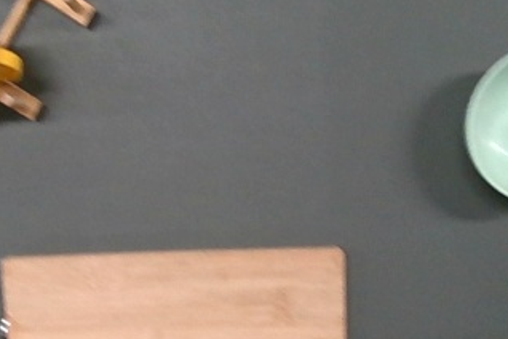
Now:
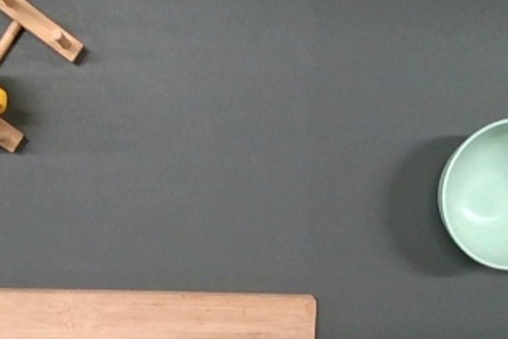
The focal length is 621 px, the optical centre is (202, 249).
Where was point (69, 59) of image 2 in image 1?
[81, 24]
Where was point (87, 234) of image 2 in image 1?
[109, 197]
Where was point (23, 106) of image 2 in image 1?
[40, 74]
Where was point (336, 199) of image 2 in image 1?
[358, 145]
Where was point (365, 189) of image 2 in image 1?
[388, 133]
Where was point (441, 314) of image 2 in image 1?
[478, 259]
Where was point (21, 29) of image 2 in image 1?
out of view
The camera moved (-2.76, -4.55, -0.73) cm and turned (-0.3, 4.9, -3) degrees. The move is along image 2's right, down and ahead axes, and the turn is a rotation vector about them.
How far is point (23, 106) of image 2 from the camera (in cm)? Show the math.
Match in image 1: (40, 74)
Lens distortion: small
Without the rotation = (40, 74) rotated by (0.3, -4.9, 3) degrees = (-9, 56)
Disparity in y = 56 - 106 = -50 px
Pixels from centre = 56 - 249 = -193 px
Depth = (focal length × move down - pixels from centre × move ahead) / disparity = (621 × (-4.55) - (-193) × (-0.73)) / (-50) = (-2825.55 - 140.89) / (-50) = -2966.44 / (-50) = 59.3 cm
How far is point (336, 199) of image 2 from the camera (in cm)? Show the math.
Match in image 1: (358, 145)
Lens distortion: small
Without the rotation = (358, 145) rotated by (0.3, -4.9, 3) degrees = (308, 150)
Disparity in y = 150 - 199 = -49 px
Pixels from centre = 150 - 249 = -99 px
Depth = (focal length × move down - pixels from centre × move ahead) / disparity = (621 × (-4.55) - (-99) × (-0.73)) / (-49) = (-2825.55 - 72.27) / (-49) = -2897.82 / (-49) = 59.1 cm
